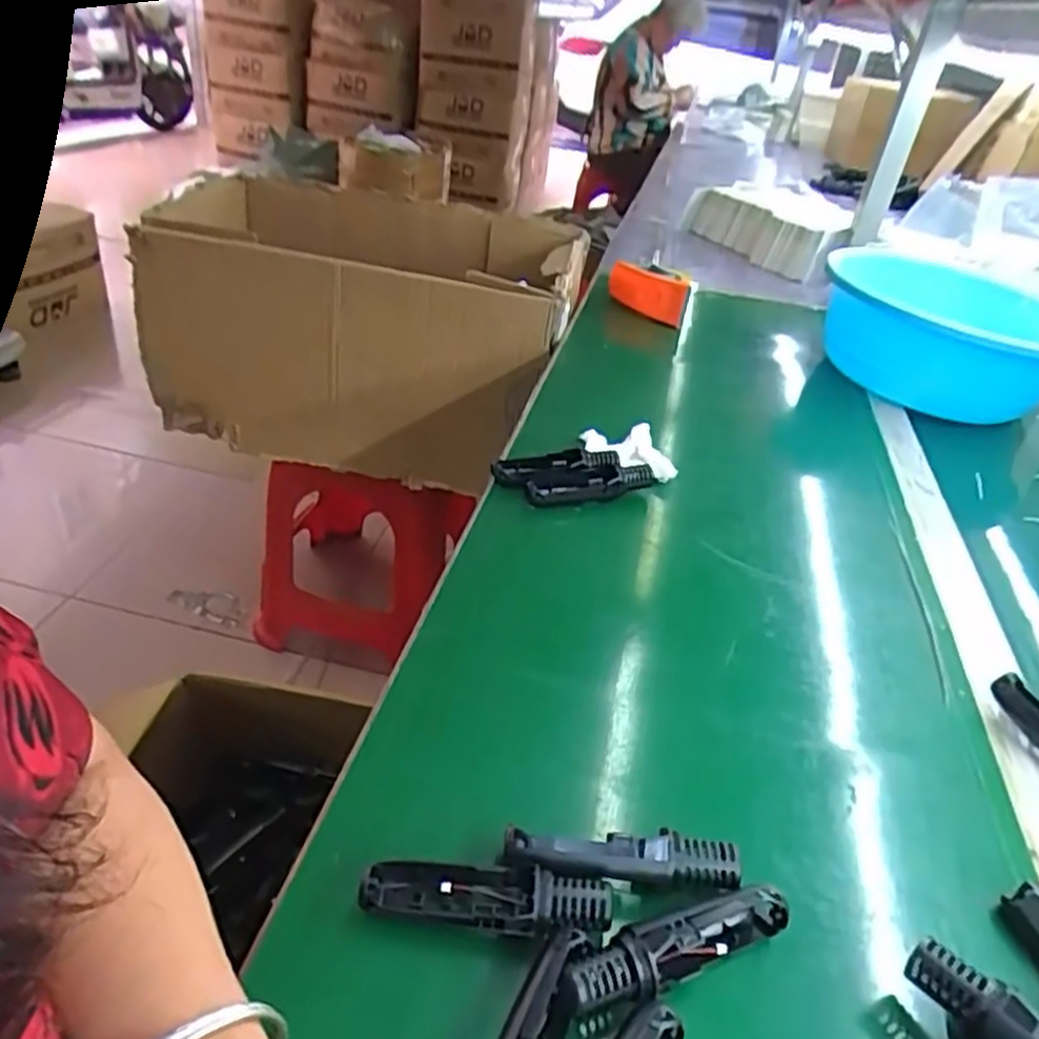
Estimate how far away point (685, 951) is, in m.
0.355
